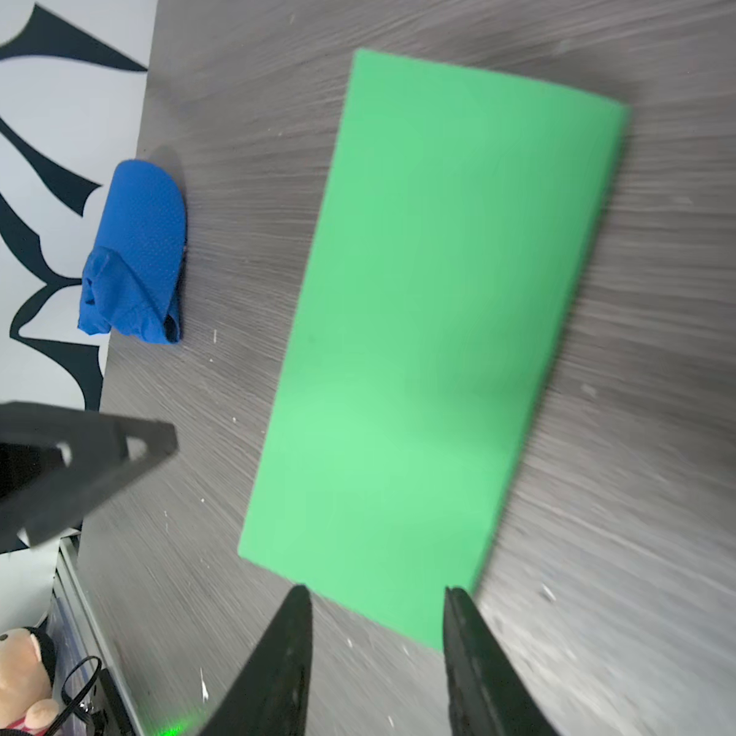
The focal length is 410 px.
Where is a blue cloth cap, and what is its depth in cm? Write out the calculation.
Location: (137, 255)
Endpoints: (129, 335), (141, 159)
Apparent span = √((141 - 129)² + (335 - 159)²) = 176 px
Actual span ≈ 15.2 cm
Distance from the camera = focal length · actual span / apparent span = 410 · 15.2 / 176 = 35.4 cm
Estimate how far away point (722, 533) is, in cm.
12.0
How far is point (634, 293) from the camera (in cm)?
13.8
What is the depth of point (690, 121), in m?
0.13
